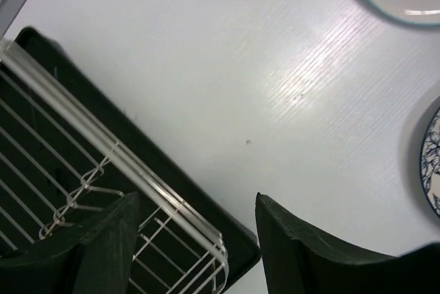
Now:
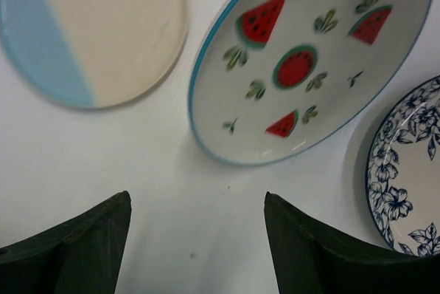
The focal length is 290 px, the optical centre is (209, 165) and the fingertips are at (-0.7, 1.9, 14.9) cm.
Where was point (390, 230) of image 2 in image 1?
[431, 183]
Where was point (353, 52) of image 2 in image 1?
out of view
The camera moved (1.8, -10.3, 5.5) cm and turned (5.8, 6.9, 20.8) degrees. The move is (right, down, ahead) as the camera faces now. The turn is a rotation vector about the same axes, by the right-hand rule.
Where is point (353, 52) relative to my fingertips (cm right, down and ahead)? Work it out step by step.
Match in image 1: out of view, so can't triangulate
Depth: about 23.0 cm
Right of the camera: about 11.5 cm
Down from the camera: about -9.1 cm
From the fingertips = (right, down, depth) - fingertips = (11.5, -9.1, 23.0) - (-0.7, 1.9, 14.9) = (12.2, -11.0, 8.1) cm
Would closing now pinch that exact spot? no
